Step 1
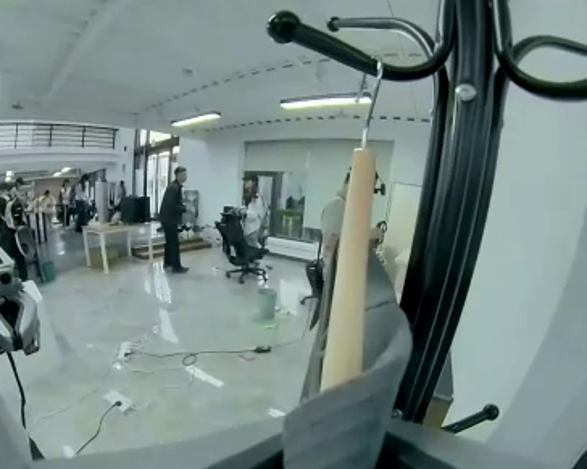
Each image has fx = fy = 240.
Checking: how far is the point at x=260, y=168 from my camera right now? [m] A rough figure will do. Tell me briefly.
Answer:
The depth of the point at x=260, y=168 is 5.0 m.
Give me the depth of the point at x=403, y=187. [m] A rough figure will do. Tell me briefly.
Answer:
The point at x=403, y=187 sits 3.9 m from the camera.
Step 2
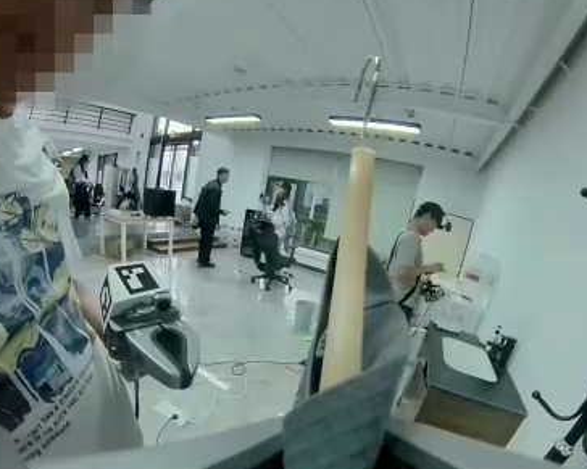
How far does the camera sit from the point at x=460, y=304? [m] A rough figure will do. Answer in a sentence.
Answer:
Measured from the camera, the point at x=460, y=304 is 1.8 m away.
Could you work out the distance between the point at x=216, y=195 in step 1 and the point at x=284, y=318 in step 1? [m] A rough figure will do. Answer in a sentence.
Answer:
As the crow flies, the point at x=216, y=195 in step 1 to the point at x=284, y=318 in step 1 is 3.6 m.
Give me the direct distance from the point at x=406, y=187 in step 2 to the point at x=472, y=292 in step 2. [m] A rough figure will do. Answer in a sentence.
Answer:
A straight line from the point at x=406, y=187 in step 2 to the point at x=472, y=292 in step 2 would be 2.8 m long.
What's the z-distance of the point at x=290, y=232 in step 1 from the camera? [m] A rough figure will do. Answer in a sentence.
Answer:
The scene depth at the point at x=290, y=232 in step 1 is 4.8 m.
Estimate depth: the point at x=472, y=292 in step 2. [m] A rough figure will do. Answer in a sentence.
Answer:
The point at x=472, y=292 in step 2 has a depth from the camera of 1.8 m.
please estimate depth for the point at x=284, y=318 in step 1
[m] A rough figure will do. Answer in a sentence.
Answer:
The camera's distance to the point at x=284, y=318 in step 1 comes out to 2.6 m.
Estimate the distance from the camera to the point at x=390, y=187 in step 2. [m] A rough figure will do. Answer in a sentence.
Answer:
The distance from the camera to the point at x=390, y=187 in step 2 is 4.3 m.
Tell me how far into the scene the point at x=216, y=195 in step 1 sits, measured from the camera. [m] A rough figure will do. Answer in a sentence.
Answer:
Relative to the camera, the point at x=216, y=195 in step 1 sits at a depth of 5.3 m.
